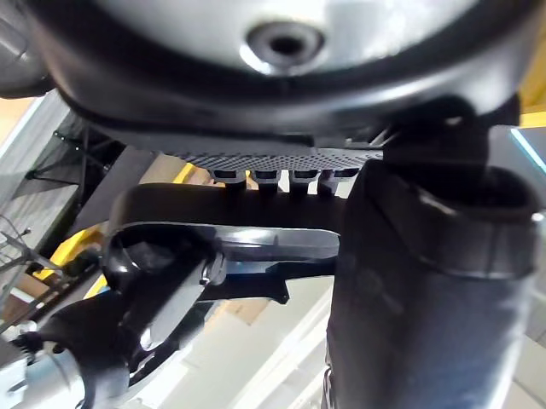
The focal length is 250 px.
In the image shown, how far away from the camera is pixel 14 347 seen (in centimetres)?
16.2

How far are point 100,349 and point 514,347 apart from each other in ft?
0.705

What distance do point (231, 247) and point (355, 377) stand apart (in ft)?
0.442

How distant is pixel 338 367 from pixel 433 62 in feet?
0.273

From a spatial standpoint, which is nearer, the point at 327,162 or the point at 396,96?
the point at 396,96

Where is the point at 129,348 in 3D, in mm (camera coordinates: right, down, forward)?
(-104, 87, 171)

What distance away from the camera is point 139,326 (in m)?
0.165

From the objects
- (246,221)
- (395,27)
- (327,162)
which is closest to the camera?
(395,27)

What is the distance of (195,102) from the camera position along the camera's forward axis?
1.86 inches

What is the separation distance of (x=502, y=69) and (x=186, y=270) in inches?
6.95

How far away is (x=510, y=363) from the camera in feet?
0.159

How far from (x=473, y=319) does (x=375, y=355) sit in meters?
0.025

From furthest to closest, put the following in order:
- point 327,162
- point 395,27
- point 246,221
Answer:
1. point 246,221
2. point 327,162
3. point 395,27

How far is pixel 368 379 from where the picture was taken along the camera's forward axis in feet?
0.214

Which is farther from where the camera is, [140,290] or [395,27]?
[140,290]

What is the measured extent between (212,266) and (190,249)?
0.81 inches

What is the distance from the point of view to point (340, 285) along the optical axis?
0.251 ft

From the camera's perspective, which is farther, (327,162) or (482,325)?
(327,162)

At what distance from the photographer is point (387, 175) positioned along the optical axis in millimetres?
54

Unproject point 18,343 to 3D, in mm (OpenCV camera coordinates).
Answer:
(-177, 84, 165)

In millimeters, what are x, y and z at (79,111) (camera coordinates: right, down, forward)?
(-44, -23, 54)

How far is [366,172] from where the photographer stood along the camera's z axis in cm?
6.3

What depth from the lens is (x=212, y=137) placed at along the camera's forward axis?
55mm
